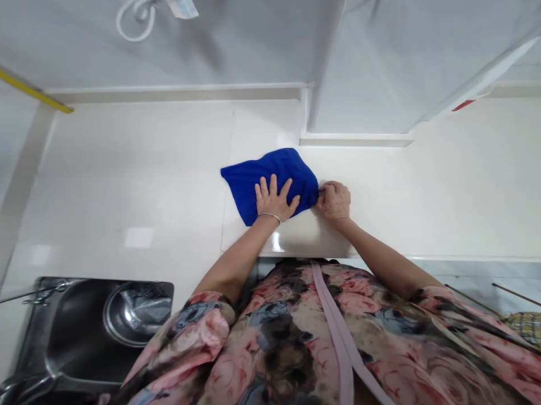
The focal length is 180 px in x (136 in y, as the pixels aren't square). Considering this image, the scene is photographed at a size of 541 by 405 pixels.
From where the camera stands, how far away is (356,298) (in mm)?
235

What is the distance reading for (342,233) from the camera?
406mm

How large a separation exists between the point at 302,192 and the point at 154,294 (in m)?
0.685

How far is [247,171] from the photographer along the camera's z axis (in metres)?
0.500

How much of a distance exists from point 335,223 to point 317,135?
0.989 feet

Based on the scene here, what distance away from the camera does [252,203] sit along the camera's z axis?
488 mm

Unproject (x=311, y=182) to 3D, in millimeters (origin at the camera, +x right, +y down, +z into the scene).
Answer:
(109, -71, 484)

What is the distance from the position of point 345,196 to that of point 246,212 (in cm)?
25.3

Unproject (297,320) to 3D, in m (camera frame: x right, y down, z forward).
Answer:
(0.031, 0.176, 0.207)

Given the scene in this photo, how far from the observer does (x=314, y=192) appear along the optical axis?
480mm

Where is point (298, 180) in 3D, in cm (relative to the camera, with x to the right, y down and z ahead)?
(7.4, -7.7, 48.3)

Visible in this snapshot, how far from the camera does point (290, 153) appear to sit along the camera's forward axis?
0.503 meters

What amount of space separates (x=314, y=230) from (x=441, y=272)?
4.563 ft

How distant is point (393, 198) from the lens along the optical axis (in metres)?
0.602

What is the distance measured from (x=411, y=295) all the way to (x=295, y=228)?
261mm

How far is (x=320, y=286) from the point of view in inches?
11.61

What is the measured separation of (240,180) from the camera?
1.622 feet

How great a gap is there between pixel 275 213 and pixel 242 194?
117mm
